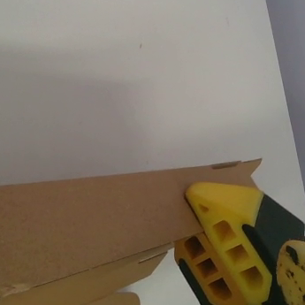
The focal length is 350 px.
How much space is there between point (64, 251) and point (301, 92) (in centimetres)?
66.9

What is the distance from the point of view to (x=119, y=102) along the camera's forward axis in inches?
13.37

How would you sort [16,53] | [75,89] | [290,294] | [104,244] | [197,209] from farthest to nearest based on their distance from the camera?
1. [75,89]
2. [16,53]
3. [197,209]
4. [104,244]
5. [290,294]

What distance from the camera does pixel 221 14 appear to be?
0.506 metres

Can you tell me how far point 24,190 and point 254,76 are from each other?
0.497 meters

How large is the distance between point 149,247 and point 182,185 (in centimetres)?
5.3

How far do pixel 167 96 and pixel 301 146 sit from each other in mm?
435

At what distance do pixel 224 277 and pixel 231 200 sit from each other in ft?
0.134

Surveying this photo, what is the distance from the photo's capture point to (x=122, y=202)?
16.7 centimetres

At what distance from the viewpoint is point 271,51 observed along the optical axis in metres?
0.621

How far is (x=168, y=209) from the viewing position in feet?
0.612

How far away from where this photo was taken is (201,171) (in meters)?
0.223

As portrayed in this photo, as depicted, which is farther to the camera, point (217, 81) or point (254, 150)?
point (254, 150)

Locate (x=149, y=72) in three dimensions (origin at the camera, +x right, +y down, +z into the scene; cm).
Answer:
(-0.4, -8.8, 37.5)

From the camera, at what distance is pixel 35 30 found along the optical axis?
275mm

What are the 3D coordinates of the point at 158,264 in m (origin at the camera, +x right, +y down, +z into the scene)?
(0.006, 0.114, 0.362)

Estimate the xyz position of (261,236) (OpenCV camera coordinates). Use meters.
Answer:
(0.054, 0.041, 0.180)

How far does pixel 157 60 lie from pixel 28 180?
20.6 centimetres

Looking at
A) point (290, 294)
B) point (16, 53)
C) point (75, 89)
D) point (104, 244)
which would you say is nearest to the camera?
point (290, 294)

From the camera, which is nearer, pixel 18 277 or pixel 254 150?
pixel 18 277

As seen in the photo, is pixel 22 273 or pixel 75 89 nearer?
pixel 22 273

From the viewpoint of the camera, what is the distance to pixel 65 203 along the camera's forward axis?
0.470 ft

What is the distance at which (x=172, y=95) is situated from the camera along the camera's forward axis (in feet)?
1.317
